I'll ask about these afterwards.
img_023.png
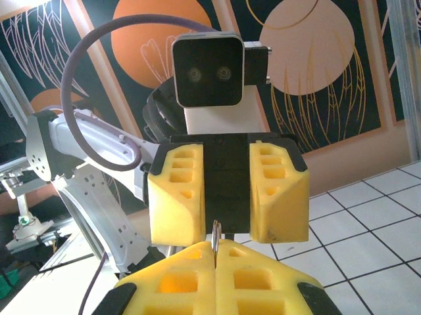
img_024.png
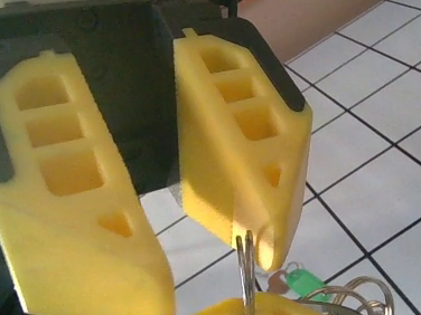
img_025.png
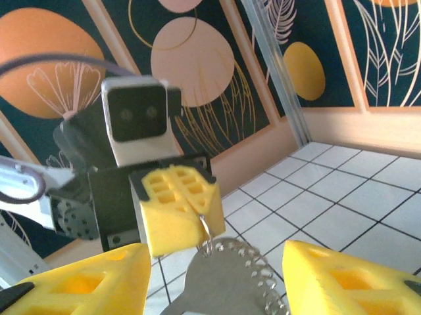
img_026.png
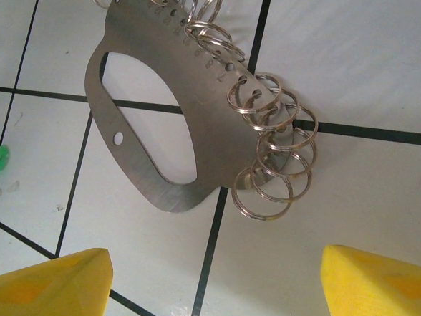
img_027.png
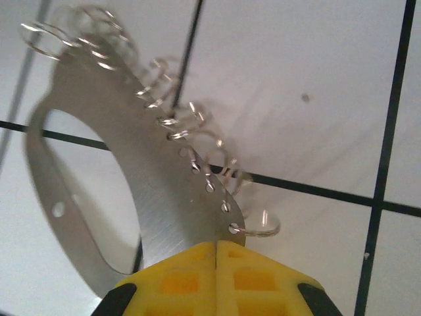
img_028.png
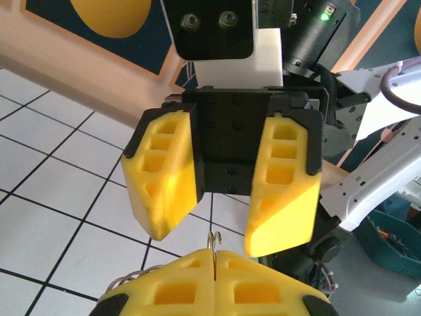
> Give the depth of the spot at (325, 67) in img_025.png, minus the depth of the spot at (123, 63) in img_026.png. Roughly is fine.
522mm
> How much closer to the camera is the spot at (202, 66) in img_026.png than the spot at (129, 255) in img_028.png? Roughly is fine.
247mm
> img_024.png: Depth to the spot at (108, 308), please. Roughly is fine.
85mm
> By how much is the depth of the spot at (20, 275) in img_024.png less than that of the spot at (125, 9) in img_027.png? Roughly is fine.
60mm
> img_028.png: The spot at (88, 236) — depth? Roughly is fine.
376mm
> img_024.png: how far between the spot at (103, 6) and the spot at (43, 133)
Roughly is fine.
51mm
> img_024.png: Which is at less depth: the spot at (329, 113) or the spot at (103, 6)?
the spot at (103, 6)
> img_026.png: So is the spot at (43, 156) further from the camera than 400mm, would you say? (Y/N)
N
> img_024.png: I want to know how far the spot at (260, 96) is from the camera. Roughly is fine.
111mm
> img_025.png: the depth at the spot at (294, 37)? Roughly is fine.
731mm
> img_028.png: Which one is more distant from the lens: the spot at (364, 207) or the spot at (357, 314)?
the spot at (357, 314)
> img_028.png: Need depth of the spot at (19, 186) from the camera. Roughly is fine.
385mm
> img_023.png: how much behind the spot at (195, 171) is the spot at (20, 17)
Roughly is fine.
520mm
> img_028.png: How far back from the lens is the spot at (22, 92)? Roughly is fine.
548mm
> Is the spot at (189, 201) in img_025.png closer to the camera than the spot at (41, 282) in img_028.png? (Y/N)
Y
